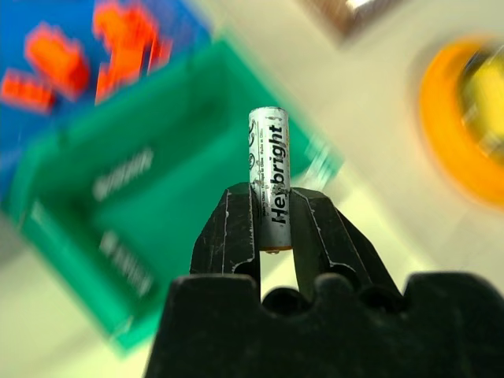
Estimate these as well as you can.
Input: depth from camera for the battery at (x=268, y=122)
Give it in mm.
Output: About 115 millimeters from the camera.
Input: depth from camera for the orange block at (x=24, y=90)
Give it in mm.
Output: About 216 millimeters from the camera.
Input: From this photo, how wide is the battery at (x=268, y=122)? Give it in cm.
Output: I'd estimate 1.5 centimeters.
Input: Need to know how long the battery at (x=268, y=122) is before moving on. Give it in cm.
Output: It comes to about 5.3 centimeters.
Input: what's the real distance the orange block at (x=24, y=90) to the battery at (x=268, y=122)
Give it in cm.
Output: Close to 19.8 centimeters.
